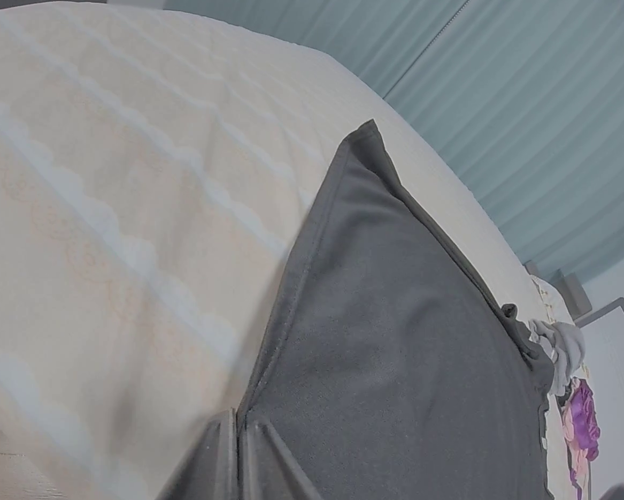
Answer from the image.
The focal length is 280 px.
Input: What's nearer the camera in this picture, the point at 184,343 or the point at 418,214?
Output: the point at 184,343
Input: Depth estimate for the point at 412,359, please.
Output: 19.9 centimetres
Input: Let me check the distance from the point at 184,343 to the point at 331,111.
Output: 46.0 centimetres
Input: Estimate how far from the lens the point at 378,206 is.
Output: 31.4 centimetres
Input: Straight-line distance, the point at 378,206 to the point at 412,359?
Output: 17.1 centimetres
